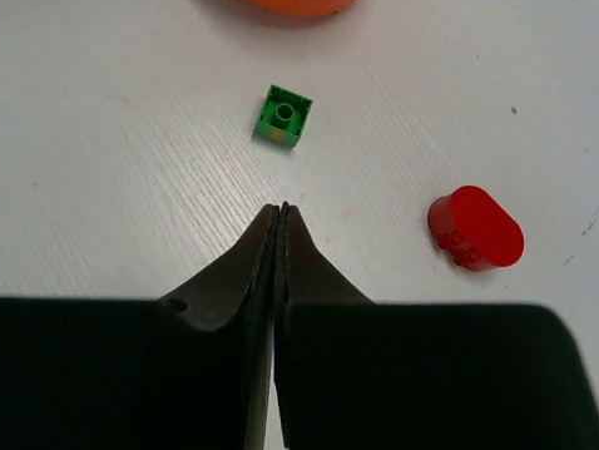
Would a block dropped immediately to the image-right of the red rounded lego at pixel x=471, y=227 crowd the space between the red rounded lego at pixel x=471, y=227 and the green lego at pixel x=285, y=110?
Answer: no
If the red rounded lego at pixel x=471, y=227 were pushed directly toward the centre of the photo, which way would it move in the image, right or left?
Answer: left
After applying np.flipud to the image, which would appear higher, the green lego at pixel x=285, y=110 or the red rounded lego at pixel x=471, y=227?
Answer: the red rounded lego
